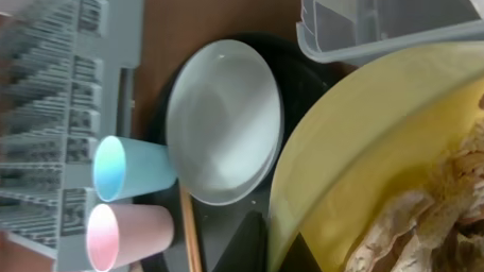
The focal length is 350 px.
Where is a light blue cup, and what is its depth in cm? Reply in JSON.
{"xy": [135, 172], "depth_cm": 40.2}
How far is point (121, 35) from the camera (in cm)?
54.7
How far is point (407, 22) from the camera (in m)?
0.28
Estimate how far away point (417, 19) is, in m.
0.28
